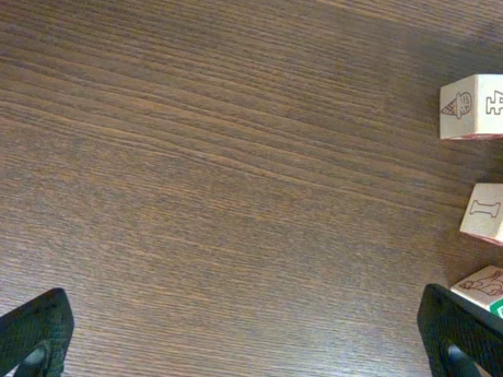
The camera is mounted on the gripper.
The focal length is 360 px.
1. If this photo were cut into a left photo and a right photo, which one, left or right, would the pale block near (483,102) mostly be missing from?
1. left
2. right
1. left
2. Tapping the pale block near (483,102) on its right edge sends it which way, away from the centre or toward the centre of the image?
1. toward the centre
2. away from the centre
1. toward the centre
